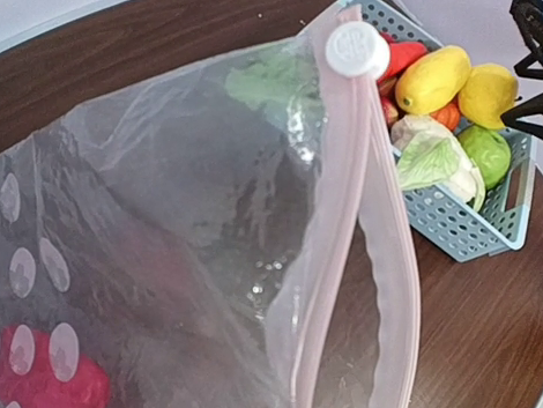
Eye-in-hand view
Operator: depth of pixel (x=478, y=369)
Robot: 34.6 cm.
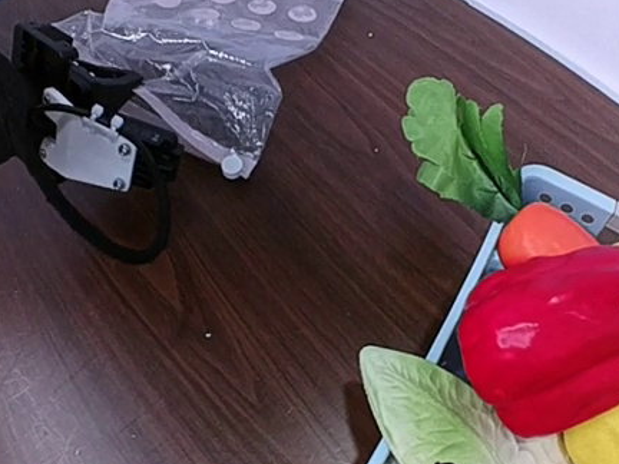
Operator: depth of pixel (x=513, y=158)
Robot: 37.1 cm.
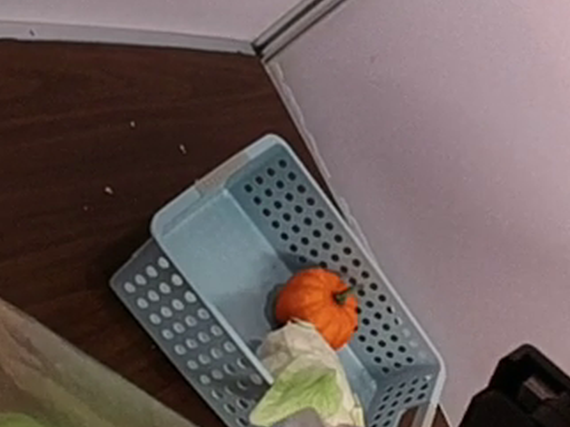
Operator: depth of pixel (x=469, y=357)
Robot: 72.6 cm.
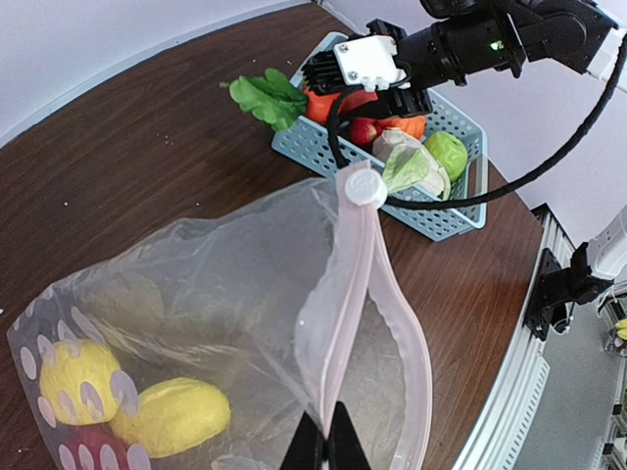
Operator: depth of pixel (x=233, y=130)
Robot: 39.3 cm.
